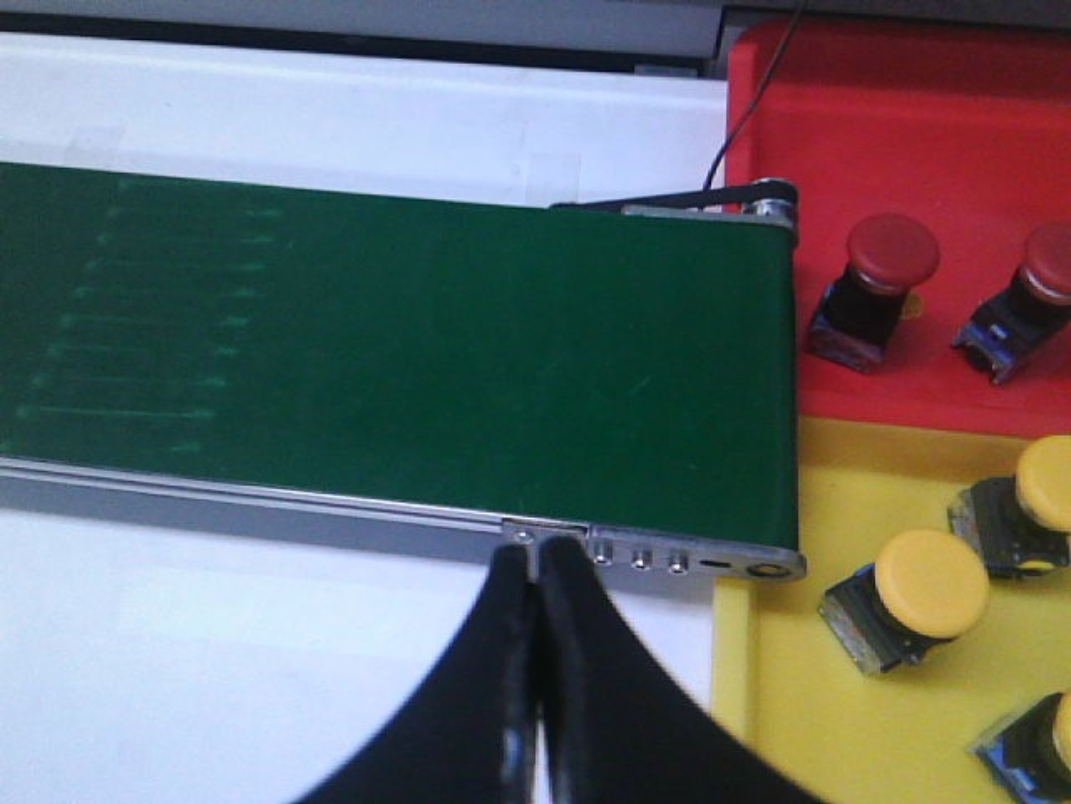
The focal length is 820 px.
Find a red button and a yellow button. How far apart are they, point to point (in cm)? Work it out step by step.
Red button: pixel (894, 252), depth ≈ 34.7 cm
Yellow button: pixel (931, 578), depth ≈ 28.3 cm
Gap in the image plane ≈ 12.3 cm
Depth gap = 34.7 − 28.3 = 6.4 cm
Distance = √(gap in the image plane² + depth gap²) = √(12.3² + 6.4²) = 13.9 cm
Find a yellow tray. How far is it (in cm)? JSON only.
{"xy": [860, 737], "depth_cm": 32.8}
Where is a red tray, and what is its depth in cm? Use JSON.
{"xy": [939, 124], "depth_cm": 48.2}
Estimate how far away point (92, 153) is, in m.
0.506
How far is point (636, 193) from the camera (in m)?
0.471
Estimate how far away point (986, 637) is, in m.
0.344
